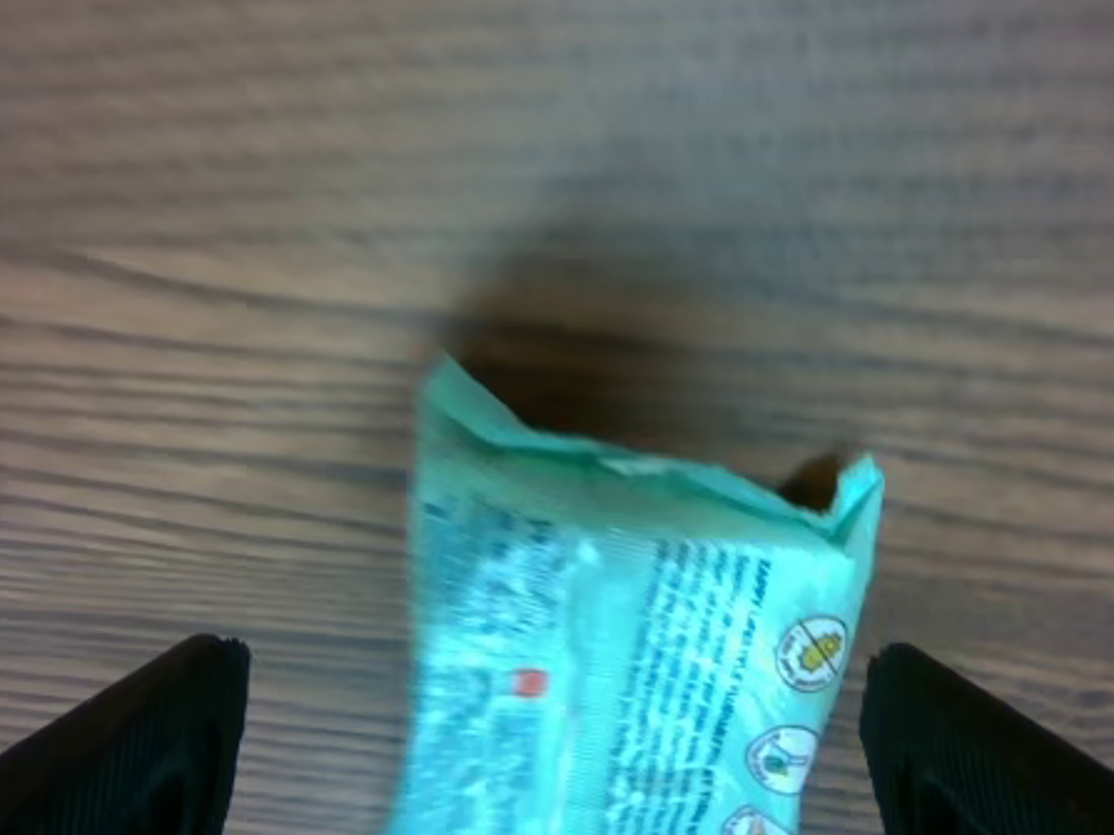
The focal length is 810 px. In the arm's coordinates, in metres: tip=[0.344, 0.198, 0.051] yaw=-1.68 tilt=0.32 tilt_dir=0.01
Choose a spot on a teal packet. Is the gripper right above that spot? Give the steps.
Teal packet: at (641, 596)
Where the gripper would land: (564, 614)
Offset right in the picture ≈ 0.011 m
Offset up in the picture ≈ 0.002 m
Picture right, in the arm's axes = (cos(yaw), sin(yaw)) = (cos(-1.68), sin(-1.68)) = (-0.109, -0.994)
Picture up, in the arm's axes = (-sin(yaw), cos(yaw)) = (0.994, -0.109)
Move = offset right × picture right + offset up × picture up = 0.011 × (-0.109, -0.994) + 0.002 × (0.994, -0.109) = (0.001, -0.011) m
New position = tip + move = (0.344, 0.198) + (0.001, -0.011) = (0.345, 0.187) m
Length of the move = √(0.001² + (-0.011)²) = 0.011 m
Lined up (within 0.02 m)? 0.011 < 0.02, so yes
